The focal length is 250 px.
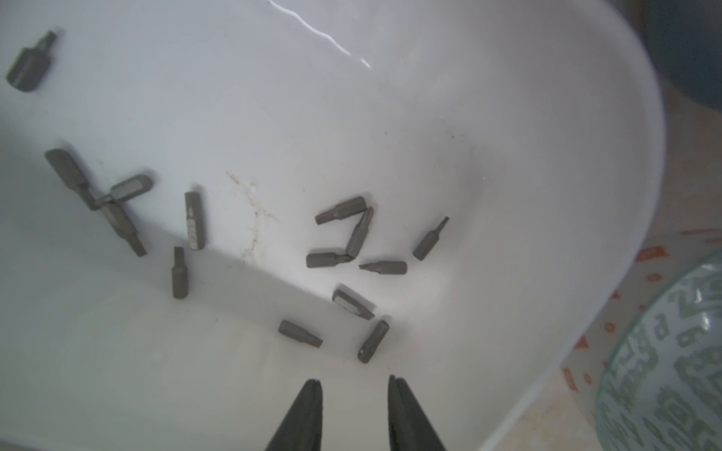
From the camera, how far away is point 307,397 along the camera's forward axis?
82mm

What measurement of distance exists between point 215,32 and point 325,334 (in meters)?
0.14

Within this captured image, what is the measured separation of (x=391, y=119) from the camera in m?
0.12

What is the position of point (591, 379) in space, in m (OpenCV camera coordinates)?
(0.100, 0.057, 0.107)

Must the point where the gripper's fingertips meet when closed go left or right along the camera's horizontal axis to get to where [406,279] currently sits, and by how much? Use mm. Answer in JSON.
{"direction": "right", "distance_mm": 23}

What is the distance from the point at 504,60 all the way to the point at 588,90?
0.02 meters

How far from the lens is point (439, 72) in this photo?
0.10 metres

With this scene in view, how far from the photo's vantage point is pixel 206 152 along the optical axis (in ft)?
0.38

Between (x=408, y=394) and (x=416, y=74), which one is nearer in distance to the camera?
(x=408, y=394)

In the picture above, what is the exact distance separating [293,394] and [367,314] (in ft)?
0.17

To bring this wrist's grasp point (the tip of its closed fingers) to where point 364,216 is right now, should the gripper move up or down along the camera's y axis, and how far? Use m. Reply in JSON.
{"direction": "up", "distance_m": 0.060}

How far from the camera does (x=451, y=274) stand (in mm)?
142

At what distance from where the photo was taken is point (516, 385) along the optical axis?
3.54 inches

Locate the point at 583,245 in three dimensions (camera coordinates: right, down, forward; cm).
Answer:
(7.6, 0.3, 8.4)

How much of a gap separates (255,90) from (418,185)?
85 millimetres

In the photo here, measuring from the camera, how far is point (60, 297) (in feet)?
0.35

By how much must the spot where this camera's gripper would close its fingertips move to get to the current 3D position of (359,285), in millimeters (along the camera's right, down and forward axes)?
(-4, -25, 45)

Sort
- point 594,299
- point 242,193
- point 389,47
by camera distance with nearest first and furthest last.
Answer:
point 594,299 < point 389,47 < point 242,193

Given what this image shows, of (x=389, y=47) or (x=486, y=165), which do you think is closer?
(x=389, y=47)

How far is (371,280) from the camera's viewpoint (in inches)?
5.48

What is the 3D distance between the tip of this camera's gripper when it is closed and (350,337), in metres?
0.05

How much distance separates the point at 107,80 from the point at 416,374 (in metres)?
0.19

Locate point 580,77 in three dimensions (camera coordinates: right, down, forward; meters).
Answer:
(0.059, -0.039, 0.067)

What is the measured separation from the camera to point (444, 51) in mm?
89

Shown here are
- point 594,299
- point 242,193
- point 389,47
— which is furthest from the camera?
point 242,193

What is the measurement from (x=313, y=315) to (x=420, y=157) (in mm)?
97
